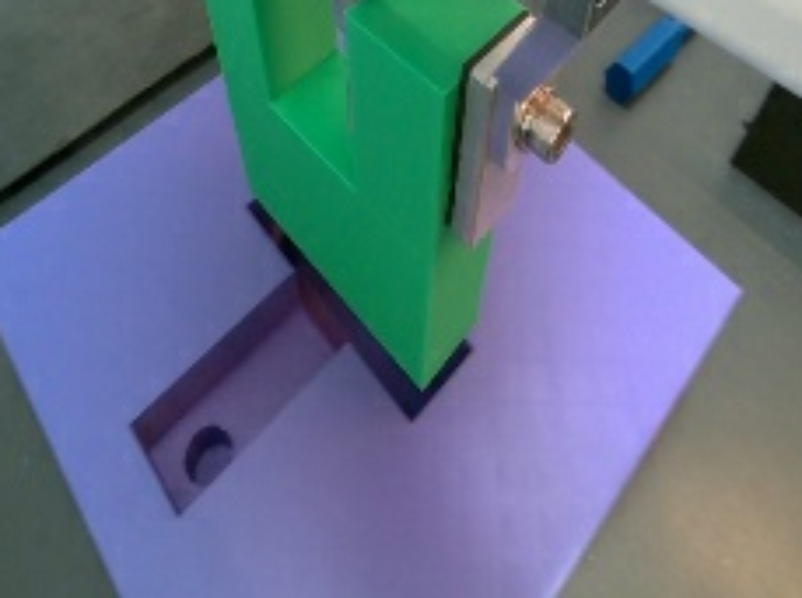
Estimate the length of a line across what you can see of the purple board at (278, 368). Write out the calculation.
Real size ≈ 24.1 cm
Endpoints: (27, 213), (578, 554)
Size in the image = √((578 - 27)² + (554 - 213)²) = 648 px
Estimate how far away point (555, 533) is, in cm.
18.1
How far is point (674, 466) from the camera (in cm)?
24.7
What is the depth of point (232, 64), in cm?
18.8
